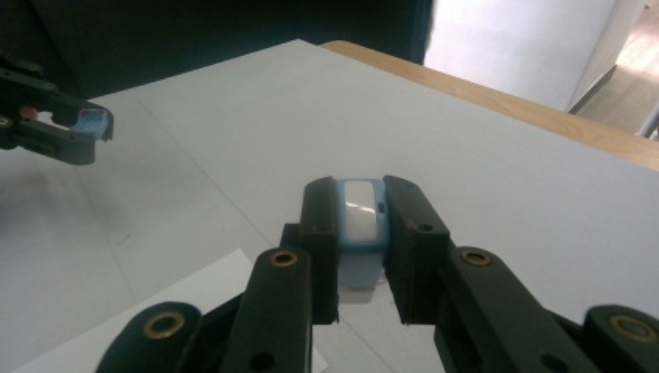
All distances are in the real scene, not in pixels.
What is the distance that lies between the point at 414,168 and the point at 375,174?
0.121 ft

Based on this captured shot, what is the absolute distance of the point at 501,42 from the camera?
140.1 centimetres

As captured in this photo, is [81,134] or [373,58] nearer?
[81,134]

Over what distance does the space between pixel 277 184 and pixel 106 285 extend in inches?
5.69

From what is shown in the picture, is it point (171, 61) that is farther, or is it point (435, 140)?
point (171, 61)

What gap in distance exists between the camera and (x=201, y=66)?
1.117 m

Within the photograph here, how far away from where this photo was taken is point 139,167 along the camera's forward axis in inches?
12.74

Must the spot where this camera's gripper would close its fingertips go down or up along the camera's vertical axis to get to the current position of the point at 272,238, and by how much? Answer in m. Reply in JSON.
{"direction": "down", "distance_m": 0.030}

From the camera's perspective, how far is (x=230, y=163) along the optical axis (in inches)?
12.73

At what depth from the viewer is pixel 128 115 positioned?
401 mm

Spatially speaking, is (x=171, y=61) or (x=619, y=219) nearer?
(x=619, y=219)

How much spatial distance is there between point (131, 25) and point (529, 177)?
1.110m

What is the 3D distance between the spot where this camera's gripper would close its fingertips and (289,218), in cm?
15.8

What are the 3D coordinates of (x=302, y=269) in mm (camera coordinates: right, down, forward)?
(-5, 17, 67)

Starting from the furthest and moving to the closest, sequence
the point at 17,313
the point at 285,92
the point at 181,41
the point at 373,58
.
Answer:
the point at 181,41 > the point at 373,58 > the point at 285,92 > the point at 17,313

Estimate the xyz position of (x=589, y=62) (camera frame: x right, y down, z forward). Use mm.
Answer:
(1003, -476, 1282)

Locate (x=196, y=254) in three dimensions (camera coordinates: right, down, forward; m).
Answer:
(-0.094, 0.048, 0.242)

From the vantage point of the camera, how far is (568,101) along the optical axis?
1.373 metres

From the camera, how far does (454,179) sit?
294mm

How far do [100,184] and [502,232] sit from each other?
1.127 ft

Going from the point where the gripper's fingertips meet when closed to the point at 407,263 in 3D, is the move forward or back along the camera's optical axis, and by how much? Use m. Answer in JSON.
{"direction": "back", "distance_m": 0.036}

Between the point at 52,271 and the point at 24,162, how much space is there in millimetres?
169

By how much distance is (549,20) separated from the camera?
1267 millimetres

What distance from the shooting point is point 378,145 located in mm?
339

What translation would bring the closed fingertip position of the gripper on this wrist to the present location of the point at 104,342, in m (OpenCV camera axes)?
(-0.138, 0.082, 0.082)

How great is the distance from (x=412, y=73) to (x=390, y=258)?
474 millimetres

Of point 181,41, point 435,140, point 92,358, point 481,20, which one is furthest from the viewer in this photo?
point 481,20
